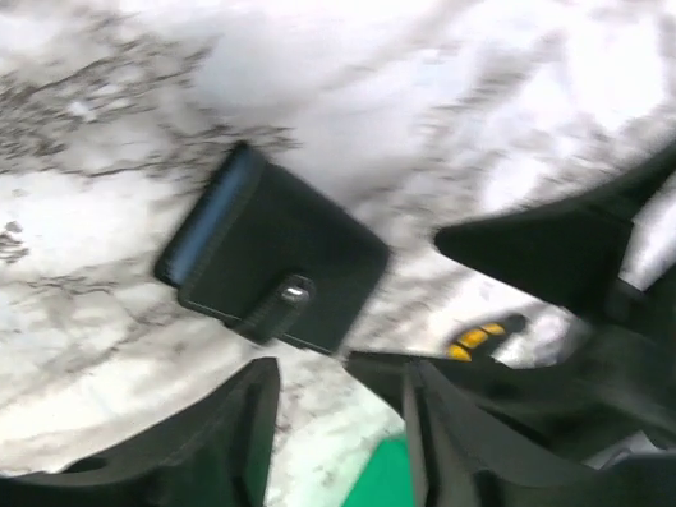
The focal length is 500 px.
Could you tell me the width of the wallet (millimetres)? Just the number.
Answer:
76
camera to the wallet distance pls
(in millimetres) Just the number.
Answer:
231
